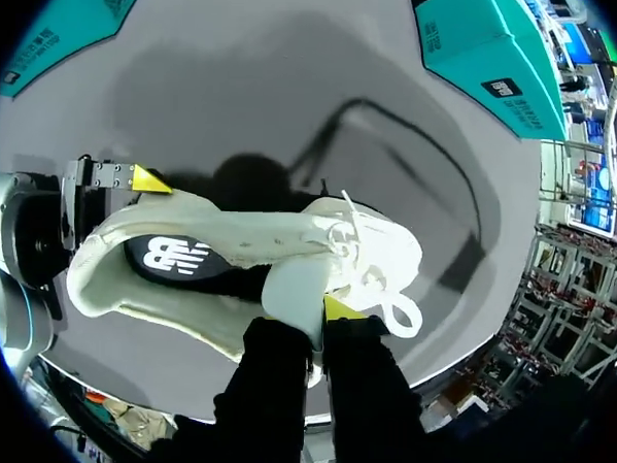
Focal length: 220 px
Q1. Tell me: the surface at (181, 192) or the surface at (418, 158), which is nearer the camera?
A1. The surface at (181, 192).

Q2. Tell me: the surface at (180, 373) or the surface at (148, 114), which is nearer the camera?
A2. The surface at (148, 114).

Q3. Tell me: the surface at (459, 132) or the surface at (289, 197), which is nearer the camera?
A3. The surface at (289, 197).

